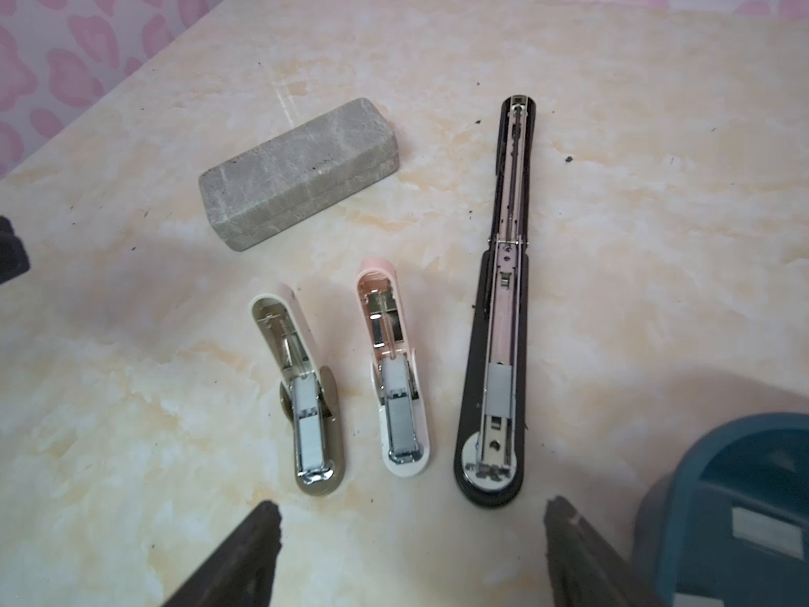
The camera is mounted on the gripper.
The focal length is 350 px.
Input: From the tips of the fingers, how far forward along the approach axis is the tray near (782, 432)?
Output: 3.3 cm.
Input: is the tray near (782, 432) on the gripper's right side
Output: Yes.
